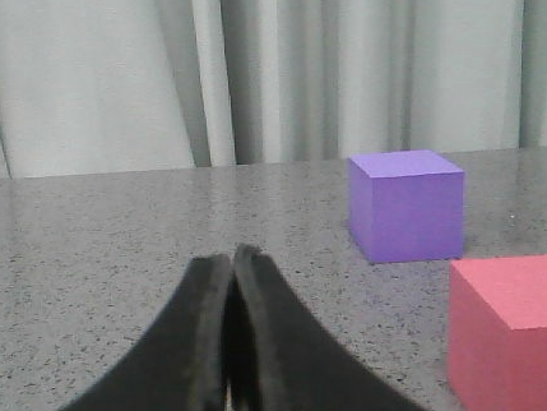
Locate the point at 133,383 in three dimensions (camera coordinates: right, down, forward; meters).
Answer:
(-0.016, 0.020, 0.072)

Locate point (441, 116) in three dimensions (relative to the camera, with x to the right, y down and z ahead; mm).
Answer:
(180, -96, 687)

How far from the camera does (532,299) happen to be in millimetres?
257

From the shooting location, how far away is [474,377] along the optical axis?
0.907 feet

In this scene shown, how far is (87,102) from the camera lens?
2.106 ft

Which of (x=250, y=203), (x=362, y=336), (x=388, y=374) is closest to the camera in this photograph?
(x=388, y=374)

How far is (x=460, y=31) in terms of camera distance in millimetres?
653

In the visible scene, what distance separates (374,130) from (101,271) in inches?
14.22

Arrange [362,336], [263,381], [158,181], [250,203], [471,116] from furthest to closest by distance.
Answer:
[471,116]
[158,181]
[250,203]
[362,336]
[263,381]

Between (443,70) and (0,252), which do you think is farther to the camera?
(443,70)

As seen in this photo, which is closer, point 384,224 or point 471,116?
point 384,224

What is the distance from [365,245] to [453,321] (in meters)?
0.148

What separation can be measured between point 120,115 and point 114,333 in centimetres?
34.7

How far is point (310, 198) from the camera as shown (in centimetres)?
56.0

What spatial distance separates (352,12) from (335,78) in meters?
0.073

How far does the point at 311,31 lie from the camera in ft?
2.183

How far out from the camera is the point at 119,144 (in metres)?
0.659

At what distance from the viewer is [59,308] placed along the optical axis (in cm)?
38.3

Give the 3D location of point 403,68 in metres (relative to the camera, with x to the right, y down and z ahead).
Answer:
(0.142, -0.150, 0.691)

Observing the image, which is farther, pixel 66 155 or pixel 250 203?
pixel 66 155

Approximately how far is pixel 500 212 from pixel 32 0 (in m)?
0.476

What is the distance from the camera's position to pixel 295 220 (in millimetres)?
510

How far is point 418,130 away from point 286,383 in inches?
26.10
